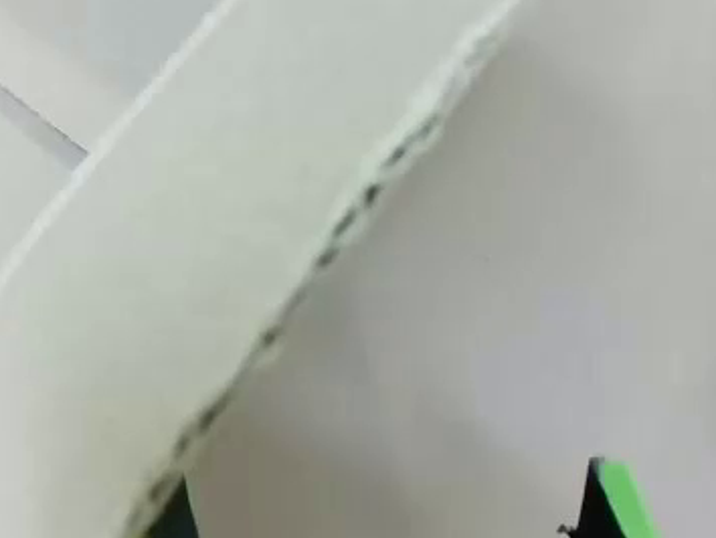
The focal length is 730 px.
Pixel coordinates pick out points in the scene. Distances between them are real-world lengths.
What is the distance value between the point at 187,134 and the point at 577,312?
17.3 cm

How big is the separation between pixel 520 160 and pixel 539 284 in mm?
49

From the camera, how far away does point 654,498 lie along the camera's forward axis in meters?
0.260

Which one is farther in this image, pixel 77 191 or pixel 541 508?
pixel 541 508

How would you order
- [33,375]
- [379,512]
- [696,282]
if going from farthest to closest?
[696,282], [379,512], [33,375]

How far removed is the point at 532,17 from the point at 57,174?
203 millimetres

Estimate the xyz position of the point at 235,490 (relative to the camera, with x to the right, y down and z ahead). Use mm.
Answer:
(-43, 78, 243)

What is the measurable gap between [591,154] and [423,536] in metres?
0.163

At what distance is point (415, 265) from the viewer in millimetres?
264

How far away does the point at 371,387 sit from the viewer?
0.835 ft

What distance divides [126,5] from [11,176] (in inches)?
3.24

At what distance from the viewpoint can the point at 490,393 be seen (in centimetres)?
26.0

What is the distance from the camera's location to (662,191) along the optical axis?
0.283m

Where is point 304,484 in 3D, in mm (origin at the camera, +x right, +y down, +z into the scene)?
(-19, 76, 246)

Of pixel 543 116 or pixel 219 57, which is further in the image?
pixel 543 116

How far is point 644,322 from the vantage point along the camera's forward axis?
0.893 ft

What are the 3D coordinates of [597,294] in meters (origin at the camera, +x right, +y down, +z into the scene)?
(0.094, 0.010, 0.272)

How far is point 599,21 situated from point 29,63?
24.1 centimetres

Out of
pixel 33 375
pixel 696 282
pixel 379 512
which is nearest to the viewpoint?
pixel 33 375

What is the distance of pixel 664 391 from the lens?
0.268 m

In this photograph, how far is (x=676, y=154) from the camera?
0.286 metres

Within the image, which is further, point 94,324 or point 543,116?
point 543,116

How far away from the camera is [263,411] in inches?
9.79
